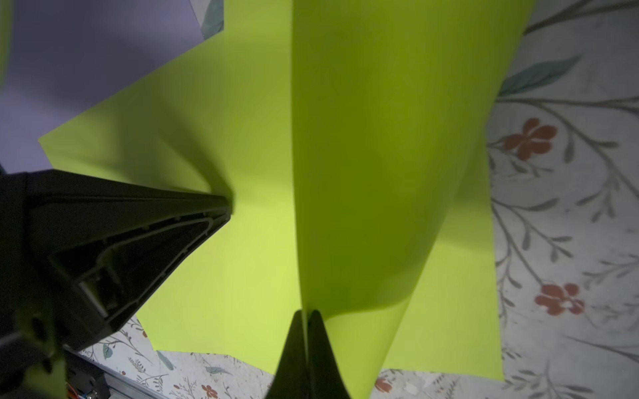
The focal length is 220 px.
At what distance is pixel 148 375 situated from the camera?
0.259 m

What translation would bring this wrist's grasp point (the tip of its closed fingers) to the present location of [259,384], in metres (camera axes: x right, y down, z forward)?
(-0.046, 0.109, 0.107)

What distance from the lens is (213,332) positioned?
0.195 meters

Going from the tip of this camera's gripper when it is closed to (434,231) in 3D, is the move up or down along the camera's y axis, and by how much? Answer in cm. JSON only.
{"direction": "up", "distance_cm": 3.4}

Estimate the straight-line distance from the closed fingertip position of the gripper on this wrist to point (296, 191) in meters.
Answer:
0.063

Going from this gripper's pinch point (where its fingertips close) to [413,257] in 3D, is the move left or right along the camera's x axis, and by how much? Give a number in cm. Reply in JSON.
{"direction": "right", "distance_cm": 5.5}

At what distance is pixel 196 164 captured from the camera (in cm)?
14.4

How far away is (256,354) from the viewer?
18.7cm

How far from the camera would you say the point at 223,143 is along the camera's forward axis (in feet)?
0.438

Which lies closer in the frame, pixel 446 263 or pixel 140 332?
pixel 446 263

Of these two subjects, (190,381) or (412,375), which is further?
(190,381)

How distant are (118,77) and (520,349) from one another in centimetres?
27.7

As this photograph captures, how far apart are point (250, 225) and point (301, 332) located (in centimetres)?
8.1

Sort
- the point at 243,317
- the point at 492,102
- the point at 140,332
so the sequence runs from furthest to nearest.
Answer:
the point at 140,332 → the point at 243,317 → the point at 492,102

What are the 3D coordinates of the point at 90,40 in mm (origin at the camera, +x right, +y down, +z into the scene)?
(-134, -89, 137)

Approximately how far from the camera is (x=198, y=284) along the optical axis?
180mm

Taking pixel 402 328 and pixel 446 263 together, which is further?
pixel 402 328

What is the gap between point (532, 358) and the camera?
0.121m

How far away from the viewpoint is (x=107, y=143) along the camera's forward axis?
0.160 meters

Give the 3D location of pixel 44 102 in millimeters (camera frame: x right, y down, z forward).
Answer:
(-196, -64, 165)

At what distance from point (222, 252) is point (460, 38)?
0.561 ft

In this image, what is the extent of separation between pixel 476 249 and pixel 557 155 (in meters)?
0.049

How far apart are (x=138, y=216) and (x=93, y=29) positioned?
12.2cm

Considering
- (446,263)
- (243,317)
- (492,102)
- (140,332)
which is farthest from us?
(140,332)

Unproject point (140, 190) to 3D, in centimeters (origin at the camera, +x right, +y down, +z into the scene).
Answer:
(-7.8, -0.2, 10.3)

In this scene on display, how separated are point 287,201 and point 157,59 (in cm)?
10.7

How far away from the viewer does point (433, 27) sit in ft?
0.290
